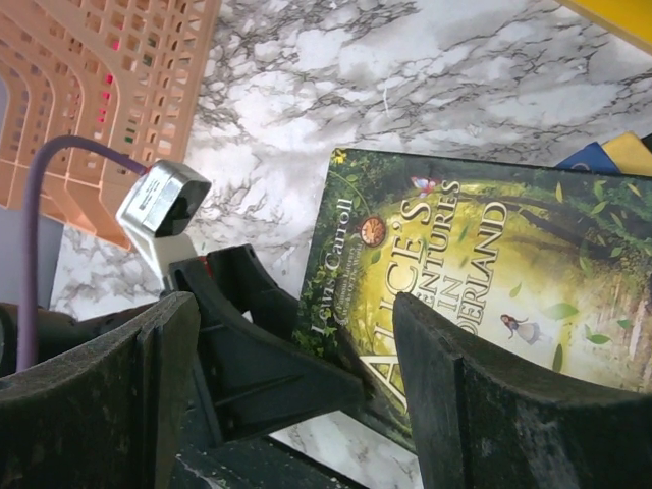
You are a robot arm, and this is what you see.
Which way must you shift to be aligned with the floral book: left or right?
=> right
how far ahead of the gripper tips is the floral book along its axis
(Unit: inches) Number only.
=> 1.1
